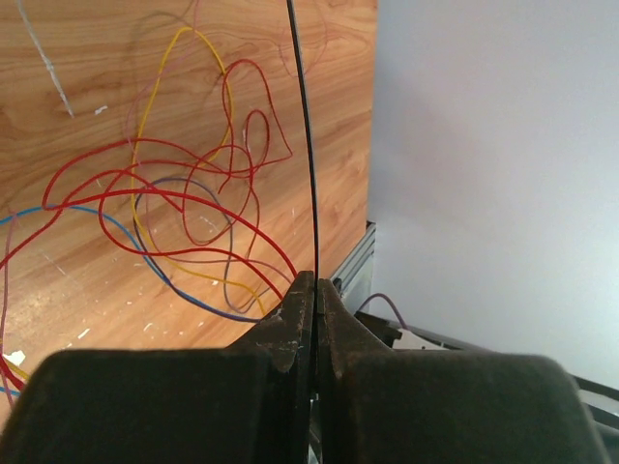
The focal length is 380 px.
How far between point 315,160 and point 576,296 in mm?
605

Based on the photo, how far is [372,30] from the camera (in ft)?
2.009

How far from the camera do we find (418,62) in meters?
0.661

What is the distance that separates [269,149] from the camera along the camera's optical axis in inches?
16.54

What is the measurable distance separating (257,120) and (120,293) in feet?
0.700

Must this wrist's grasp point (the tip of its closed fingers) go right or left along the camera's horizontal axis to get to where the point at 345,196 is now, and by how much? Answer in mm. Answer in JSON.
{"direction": "right", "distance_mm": 54}

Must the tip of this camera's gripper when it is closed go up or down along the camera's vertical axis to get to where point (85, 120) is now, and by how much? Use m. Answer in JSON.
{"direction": "up", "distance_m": 0.090}

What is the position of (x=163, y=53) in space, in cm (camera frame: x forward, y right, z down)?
(27.1, -11.0, -13.2)

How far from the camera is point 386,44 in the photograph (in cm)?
66.8

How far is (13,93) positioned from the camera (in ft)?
0.639

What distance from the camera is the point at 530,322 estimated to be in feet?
2.663

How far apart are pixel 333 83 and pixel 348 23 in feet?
0.294

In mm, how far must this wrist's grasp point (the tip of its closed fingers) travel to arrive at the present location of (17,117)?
185

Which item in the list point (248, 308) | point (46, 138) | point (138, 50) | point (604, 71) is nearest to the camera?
point (46, 138)

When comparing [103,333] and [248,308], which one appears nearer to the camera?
[103,333]

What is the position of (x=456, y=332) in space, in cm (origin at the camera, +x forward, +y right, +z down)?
(90.6, 33.8, 23.3)

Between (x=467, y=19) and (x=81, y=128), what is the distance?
611mm

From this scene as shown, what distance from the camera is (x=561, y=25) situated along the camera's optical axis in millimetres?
562

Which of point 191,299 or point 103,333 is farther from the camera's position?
point 191,299

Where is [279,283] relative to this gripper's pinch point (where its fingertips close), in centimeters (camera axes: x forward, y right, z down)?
(36.1, -4.8, 4.7)

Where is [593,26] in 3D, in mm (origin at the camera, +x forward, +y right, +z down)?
(548, 408, -307)

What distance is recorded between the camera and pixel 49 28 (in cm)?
20.3

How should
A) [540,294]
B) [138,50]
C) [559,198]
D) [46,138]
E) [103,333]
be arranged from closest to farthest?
[46,138]
[138,50]
[103,333]
[559,198]
[540,294]

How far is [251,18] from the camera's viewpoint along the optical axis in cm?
34.7

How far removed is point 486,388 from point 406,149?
2.467ft

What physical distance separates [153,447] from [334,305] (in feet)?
0.267

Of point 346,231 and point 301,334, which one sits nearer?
point 301,334
